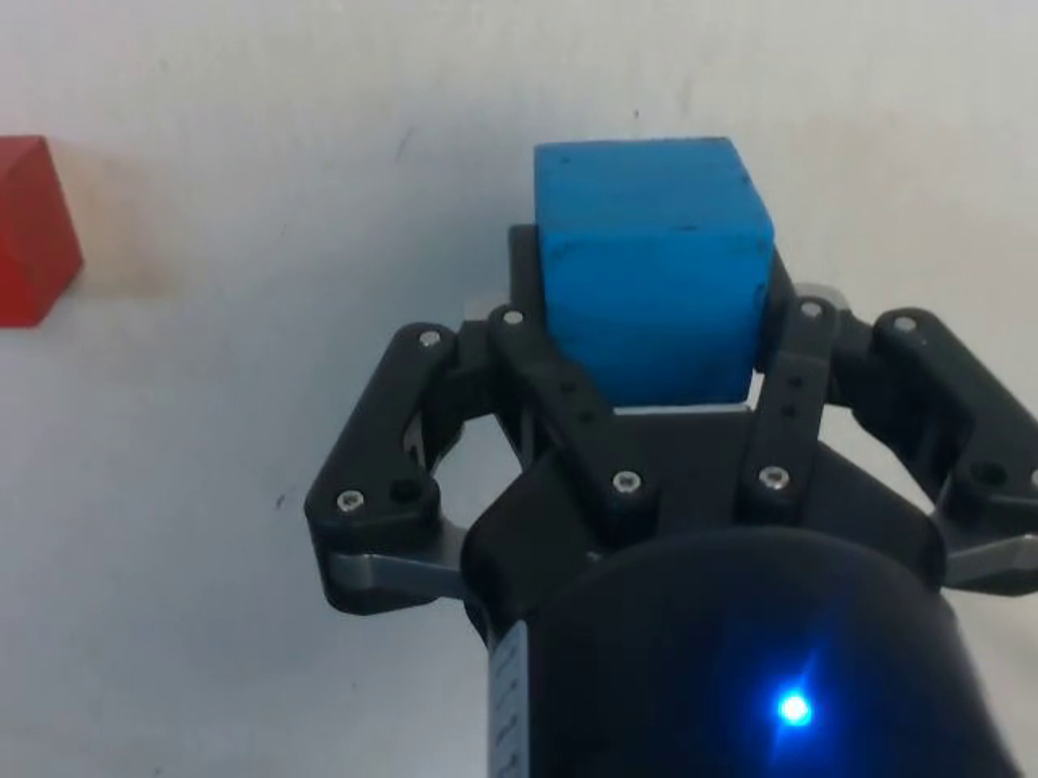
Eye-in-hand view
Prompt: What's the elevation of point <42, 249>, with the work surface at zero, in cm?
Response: 2.9 centimeters

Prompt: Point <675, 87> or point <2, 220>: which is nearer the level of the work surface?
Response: Point <675, 87>

